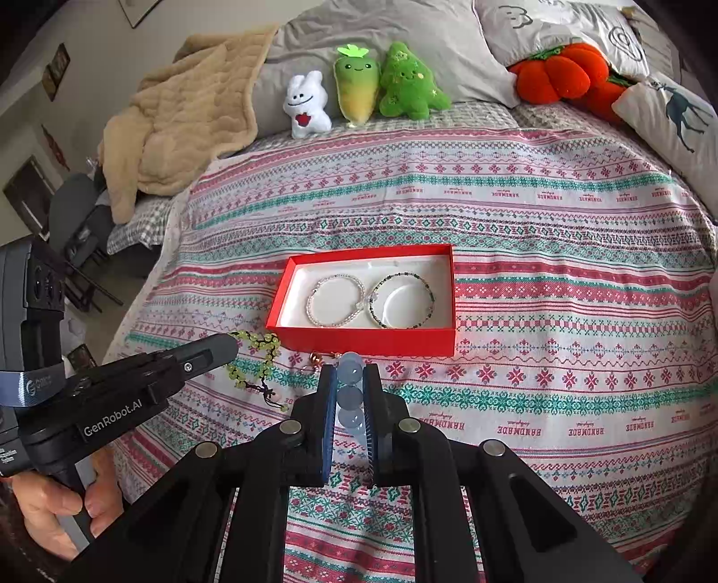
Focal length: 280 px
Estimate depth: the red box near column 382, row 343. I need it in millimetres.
250 mm

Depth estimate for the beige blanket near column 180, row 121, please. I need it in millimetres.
699 mm

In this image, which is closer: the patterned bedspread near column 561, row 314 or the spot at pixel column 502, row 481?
the spot at pixel column 502, row 481

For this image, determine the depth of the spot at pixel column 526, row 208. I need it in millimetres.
315 mm

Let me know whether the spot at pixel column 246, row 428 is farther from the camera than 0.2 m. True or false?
true

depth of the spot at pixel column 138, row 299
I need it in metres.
0.579 m

